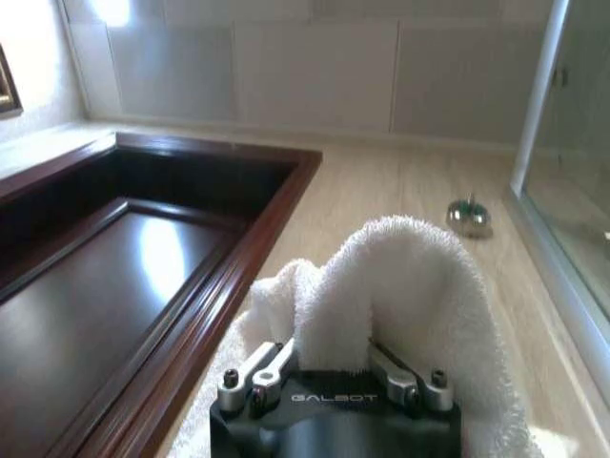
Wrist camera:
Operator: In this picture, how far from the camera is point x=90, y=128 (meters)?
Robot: 1.473 metres.
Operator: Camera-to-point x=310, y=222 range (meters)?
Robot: 0.756 metres.
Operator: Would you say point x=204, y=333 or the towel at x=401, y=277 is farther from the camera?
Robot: Point x=204, y=333.
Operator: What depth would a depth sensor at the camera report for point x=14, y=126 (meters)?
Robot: 1.313 metres.
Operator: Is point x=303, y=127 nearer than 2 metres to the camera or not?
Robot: Yep.
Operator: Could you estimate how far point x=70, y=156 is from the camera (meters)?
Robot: 1.086 metres.
